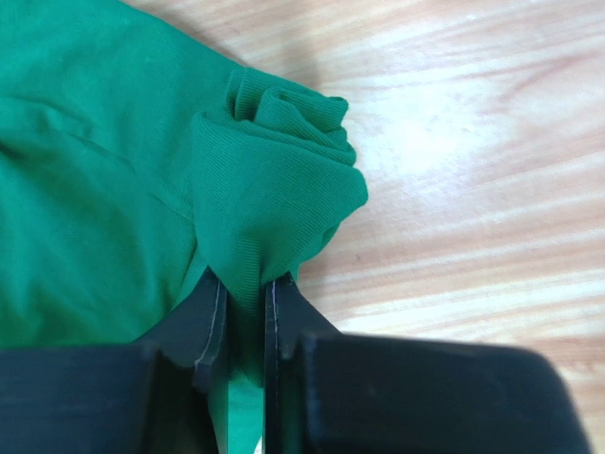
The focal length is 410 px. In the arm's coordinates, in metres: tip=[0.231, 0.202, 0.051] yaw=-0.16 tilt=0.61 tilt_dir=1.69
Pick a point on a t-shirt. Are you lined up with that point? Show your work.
T-shirt: pixel (75, 189)
Spot straight below the gripper: (260, 239)
Gap right in the picture ≈ -0.086 m
Gap up in the picture ≈ 0.022 m
Picture right, in the arm's axes = (cos(yaw), sin(yaw)) = (cos(-0.16), sin(-0.16)) = (0.987, -0.159)
Picture up, in the arm's axes = (-sin(yaw), cos(yaw)) = (0.159, 0.987)
Move = gap right × picture right + gap up × picture up = -0.086 × (0.987, -0.159) + 0.022 × (0.159, 0.987) = (-0.081, 0.035) m
Goal = tip + move = (0.231, 0.202) + (-0.081, 0.035) = (0.150, 0.237) m
Length of the move = √((-0.081)² + 0.035²) = 0.088 m
Lined up (within 0.02 m)? 0.088 ≥ 0.02, so no
